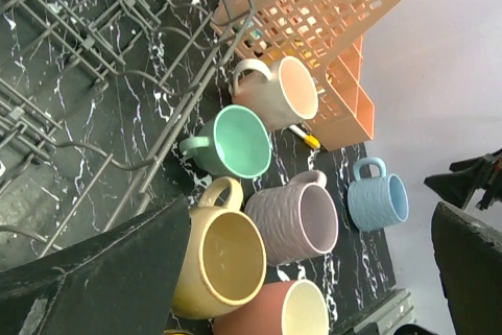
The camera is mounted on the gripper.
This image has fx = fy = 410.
> After a top-bottom mirror of this image, would the part of the dish rack seen at (108, 22) sit in the left or right half?
left
> Does the part of the dish rack seen at (108, 22) lie within pixel columns 0 to width / 2?
yes
> Rotate this image 180 degrees: would the lilac mug seen at (293, 215) then appear lower than the grey-green mug seen at (231, 147)?
no
